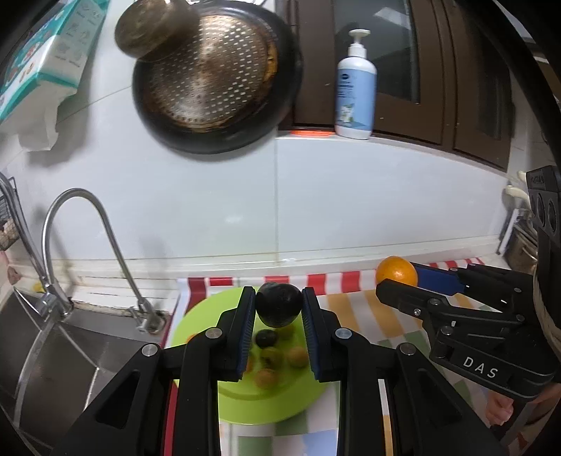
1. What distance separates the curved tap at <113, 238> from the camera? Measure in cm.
21.4
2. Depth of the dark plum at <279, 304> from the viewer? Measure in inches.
4.3
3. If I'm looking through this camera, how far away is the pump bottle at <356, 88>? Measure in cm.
23.7
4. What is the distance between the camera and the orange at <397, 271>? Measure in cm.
13.9
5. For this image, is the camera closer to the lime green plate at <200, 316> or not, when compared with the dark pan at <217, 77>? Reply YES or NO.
NO.
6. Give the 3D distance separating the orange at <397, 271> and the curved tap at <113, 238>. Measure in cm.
30.5
